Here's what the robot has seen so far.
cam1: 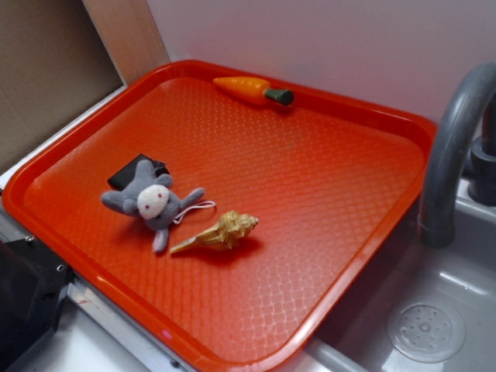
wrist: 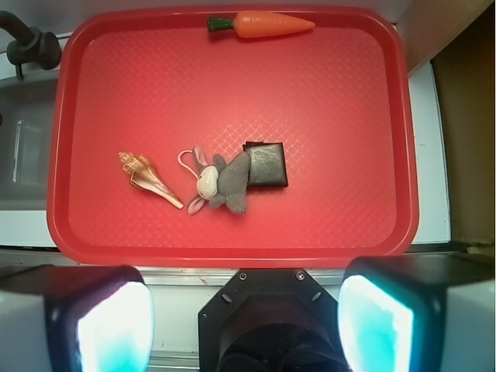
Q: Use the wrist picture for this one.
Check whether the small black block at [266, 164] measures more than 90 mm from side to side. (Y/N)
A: N
